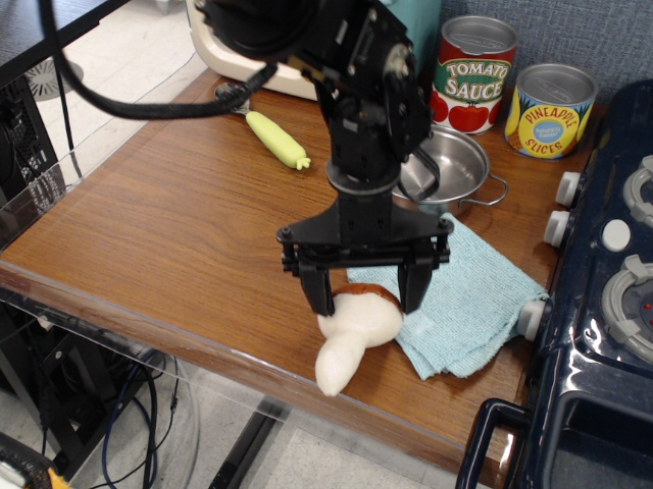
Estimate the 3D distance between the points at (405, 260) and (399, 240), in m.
0.023
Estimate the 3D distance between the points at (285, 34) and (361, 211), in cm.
14.4
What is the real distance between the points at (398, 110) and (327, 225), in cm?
10.0
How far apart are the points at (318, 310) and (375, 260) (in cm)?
5.1
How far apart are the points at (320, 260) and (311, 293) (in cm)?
2.4
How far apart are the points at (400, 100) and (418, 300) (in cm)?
14.8
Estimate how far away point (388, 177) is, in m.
0.325
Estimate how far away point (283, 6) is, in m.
0.202
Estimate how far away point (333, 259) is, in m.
0.374
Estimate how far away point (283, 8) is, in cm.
20.2
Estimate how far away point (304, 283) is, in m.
0.374
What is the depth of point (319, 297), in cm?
38.4
